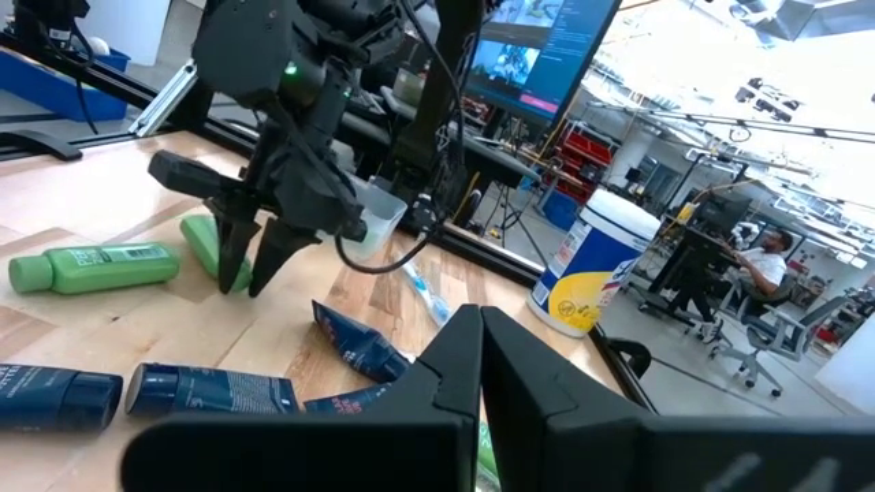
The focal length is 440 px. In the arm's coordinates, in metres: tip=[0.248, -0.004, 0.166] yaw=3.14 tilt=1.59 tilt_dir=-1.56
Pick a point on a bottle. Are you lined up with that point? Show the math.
Bottle: pixel (71, 271)
Going straight down, the gripper lands: below the picture
Gap right in the picture ≈ -0.208 m
Gap up in the picture ≈ 0.179 m
Picture right, in the arm's axes = (cos(yaw), sin(yaw)) = (cos(3.14), sin(3.14)) = (-1.000, 0.002)
Picture up, in the arm's axes = (-sin(yaw), cos(yaw)) = (-0.002, -1.000)
Move = gap right * picture right + gap up * picture up = -0.208 * (-1.000, 0.002) + 0.179 * (-0.002, -1.000) = (0.208, -0.179) m
New position = tip + move = (0.248, -0.004) + (0.208, -0.179) = (0.456, -0.183) m
Distance to move = sqrt(0.208^2 + (-0.179)^2) = 0.274 m
Lined up (within 0.02 m)? 0.274 >= 0.02, so no
